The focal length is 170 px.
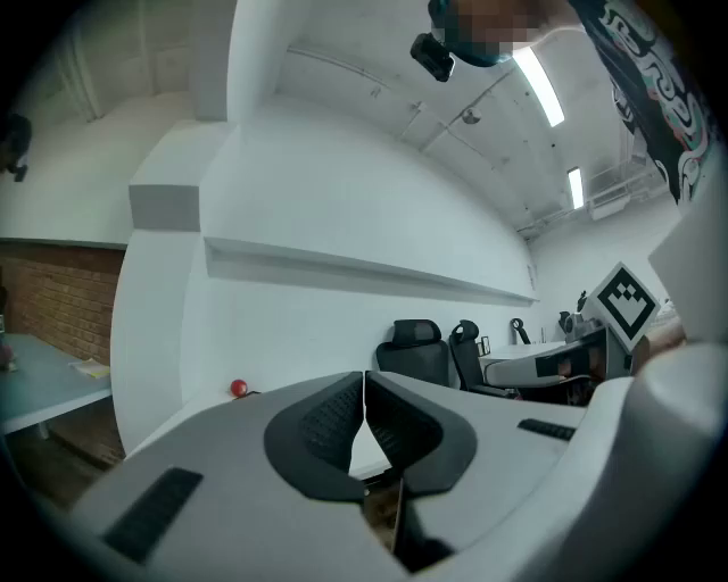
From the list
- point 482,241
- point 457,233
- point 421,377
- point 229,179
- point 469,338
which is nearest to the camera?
point 229,179

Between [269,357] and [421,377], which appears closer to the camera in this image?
[269,357]

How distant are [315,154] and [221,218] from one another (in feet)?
2.726

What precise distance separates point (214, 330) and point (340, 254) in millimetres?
803

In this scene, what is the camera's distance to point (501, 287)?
2.014 metres

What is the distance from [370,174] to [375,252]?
0.747m

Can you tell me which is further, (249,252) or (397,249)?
(397,249)

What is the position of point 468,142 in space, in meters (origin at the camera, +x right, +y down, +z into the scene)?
(1.459, -2.089, 1.765)

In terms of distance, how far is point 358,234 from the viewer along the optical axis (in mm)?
1057

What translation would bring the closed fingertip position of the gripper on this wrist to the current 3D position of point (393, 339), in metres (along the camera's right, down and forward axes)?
(0.178, 0.277, 0.996)

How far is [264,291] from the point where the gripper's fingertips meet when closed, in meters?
0.955

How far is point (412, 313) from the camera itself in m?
1.330

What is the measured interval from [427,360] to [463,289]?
3.497ft

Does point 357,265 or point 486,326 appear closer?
point 357,265

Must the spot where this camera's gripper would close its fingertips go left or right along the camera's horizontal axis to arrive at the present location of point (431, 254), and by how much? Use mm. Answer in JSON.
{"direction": "right", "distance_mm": 551}

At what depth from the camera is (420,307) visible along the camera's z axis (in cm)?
138.6

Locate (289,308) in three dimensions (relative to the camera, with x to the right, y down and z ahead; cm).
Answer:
(-42.7, 10.7, 92.2)

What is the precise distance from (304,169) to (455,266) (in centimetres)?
149.3

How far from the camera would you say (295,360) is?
87.1 cm

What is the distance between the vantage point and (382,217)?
3.933 ft

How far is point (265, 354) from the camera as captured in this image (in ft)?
2.651

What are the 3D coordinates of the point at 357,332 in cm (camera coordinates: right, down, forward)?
(-4.6, 27.5, 108.0)

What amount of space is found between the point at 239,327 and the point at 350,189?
113.4 cm

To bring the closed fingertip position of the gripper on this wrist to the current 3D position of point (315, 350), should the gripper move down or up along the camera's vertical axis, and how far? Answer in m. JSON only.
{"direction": "down", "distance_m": 0.297}

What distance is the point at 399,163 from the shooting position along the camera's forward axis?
155.0 cm

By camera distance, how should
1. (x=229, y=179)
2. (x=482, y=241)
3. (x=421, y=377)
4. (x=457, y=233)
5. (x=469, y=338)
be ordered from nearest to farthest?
(x=229, y=179) → (x=421, y=377) → (x=469, y=338) → (x=457, y=233) → (x=482, y=241)

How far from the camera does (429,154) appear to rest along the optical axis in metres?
2.035
